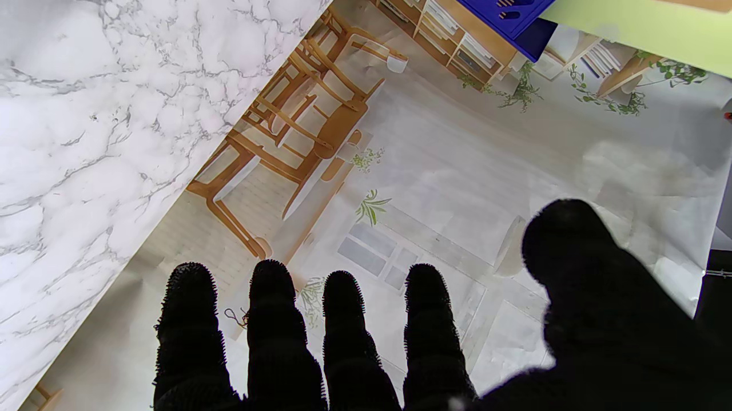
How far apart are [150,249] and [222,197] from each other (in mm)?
147

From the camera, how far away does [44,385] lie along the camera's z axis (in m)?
0.411

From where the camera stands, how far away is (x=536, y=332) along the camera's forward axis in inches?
24.59

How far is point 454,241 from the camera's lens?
0.648 metres

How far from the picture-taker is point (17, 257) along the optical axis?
0.237m

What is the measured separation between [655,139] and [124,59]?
3.799 feet

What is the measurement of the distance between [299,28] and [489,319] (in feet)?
2.004

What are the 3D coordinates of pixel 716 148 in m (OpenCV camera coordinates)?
(1.024, -0.175, 0.871)

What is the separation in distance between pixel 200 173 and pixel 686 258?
3.743 ft

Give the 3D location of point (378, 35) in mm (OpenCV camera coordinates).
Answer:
(48, -419, 748)

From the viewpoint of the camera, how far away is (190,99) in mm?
318

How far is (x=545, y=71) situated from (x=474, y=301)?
2.226ft

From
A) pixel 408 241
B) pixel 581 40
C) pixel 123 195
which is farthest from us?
pixel 581 40

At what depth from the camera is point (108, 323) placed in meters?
0.444

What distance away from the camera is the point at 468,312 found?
61.3cm

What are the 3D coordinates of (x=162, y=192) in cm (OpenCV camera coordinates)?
(-24.2, -2.1, 38.5)

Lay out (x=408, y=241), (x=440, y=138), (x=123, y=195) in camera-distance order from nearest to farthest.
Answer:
(x=123, y=195)
(x=408, y=241)
(x=440, y=138)

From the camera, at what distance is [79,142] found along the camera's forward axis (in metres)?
0.224

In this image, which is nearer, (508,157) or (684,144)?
(508,157)

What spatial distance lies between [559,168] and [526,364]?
0.451 m

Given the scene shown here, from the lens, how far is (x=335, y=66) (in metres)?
0.731

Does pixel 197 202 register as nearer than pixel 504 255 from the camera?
Yes

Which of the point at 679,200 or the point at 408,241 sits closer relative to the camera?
the point at 408,241
